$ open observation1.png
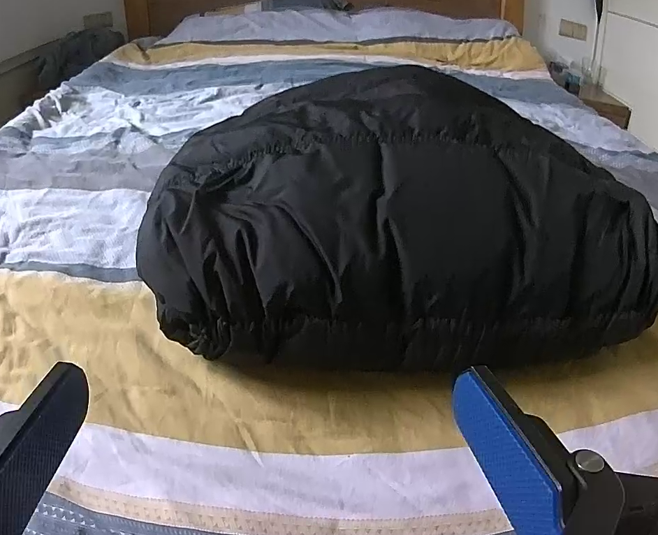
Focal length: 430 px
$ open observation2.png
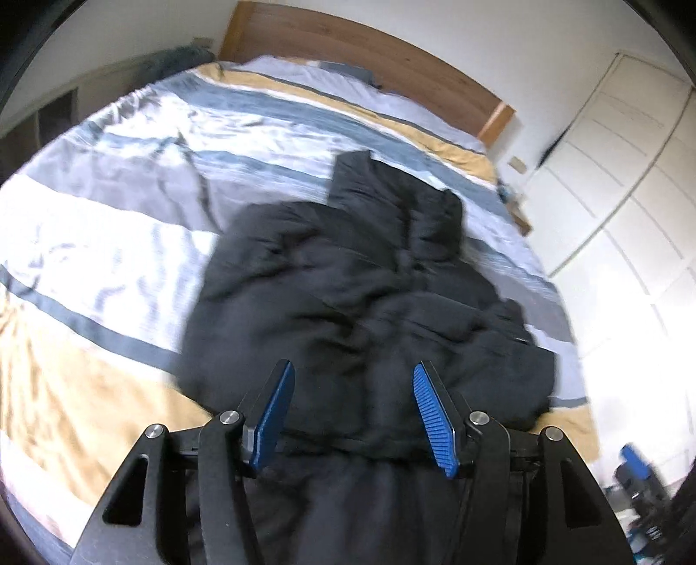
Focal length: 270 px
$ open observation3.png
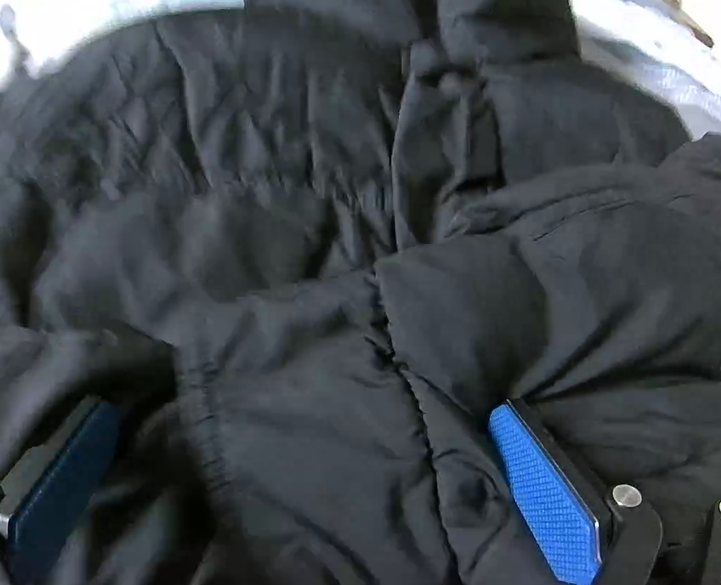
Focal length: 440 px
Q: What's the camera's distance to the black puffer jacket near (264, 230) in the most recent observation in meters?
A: 0.169 m
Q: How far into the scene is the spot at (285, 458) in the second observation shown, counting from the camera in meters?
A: 0.178 m
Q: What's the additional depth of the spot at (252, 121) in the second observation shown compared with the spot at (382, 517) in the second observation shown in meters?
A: 0.453 m
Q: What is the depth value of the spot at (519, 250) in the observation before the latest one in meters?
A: 0.831 m
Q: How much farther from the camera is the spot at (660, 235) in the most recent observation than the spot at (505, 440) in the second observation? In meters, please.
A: 0.057 m
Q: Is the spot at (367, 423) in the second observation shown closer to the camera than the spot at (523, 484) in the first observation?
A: no
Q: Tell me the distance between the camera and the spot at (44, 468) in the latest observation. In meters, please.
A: 0.067 m
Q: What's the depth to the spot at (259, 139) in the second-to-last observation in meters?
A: 0.555 m
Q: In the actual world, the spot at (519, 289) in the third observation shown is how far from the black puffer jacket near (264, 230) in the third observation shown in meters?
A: 0.099 m
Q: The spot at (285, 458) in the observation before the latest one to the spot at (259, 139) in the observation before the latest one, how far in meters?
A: 0.666 m
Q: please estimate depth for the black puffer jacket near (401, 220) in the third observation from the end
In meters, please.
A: 0.302 m
